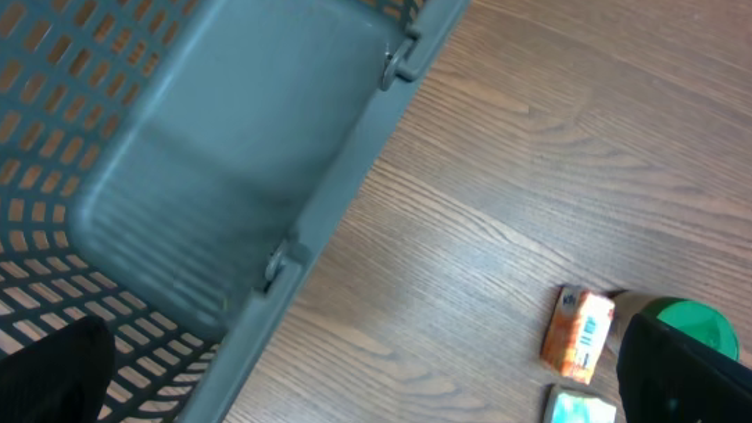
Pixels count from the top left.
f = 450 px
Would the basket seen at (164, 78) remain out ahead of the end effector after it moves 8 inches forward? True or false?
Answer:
True.
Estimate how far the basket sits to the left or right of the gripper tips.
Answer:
7.7 inches left.
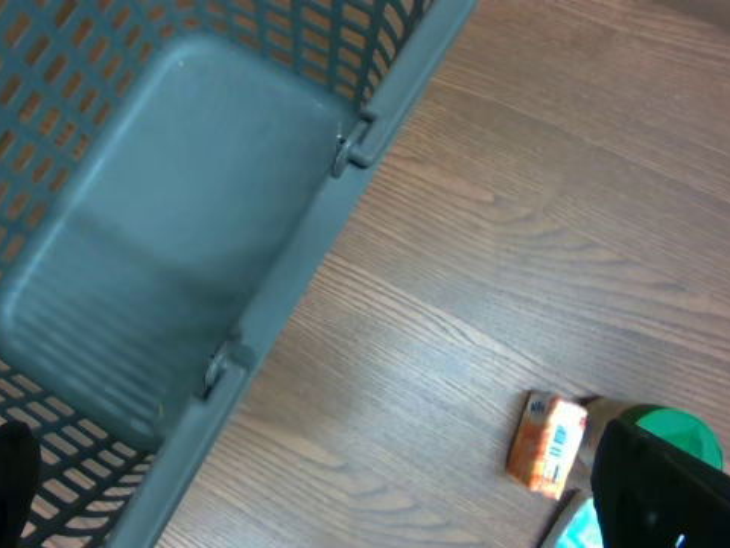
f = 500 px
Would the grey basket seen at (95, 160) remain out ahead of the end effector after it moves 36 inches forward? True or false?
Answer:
False.
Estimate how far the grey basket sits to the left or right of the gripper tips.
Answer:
7.7 inches left.
